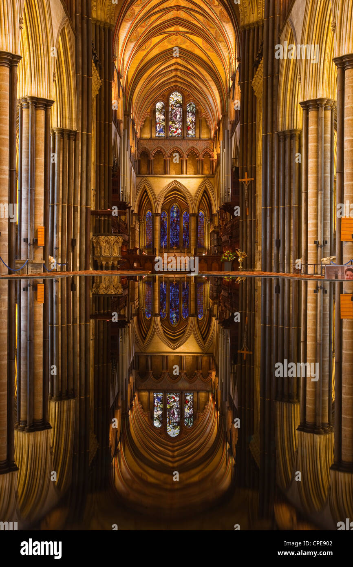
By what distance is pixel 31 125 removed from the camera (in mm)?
15703

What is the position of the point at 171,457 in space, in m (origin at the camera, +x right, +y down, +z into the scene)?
(-0.02, 0.59, 1.82)

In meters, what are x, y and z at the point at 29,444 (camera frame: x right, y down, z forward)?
(-0.55, 0.60, 2.00)

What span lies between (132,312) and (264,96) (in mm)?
15506

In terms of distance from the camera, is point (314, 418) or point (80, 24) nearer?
point (314, 418)

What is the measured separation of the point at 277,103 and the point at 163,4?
66.2 feet

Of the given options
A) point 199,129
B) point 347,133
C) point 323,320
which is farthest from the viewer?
point 199,129

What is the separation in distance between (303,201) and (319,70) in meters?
4.03

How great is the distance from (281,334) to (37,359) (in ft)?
7.80

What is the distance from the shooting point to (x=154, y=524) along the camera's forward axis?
1.34m

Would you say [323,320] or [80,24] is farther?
[80,24]

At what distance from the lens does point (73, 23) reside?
62.3 feet

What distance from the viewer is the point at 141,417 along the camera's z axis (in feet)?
7.72

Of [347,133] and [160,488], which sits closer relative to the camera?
[160,488]

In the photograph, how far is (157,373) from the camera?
133 inches

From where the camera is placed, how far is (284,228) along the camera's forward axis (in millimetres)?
19266

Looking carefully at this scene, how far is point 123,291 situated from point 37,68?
7.95 m

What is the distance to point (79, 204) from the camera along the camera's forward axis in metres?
19.8

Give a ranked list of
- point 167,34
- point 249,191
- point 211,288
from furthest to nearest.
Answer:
point 167,34 → point 249,191 → point 211,288

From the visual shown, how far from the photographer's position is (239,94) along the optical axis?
31172 mm

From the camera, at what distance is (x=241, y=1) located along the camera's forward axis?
25.5 m

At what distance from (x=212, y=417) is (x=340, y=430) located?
56 cm
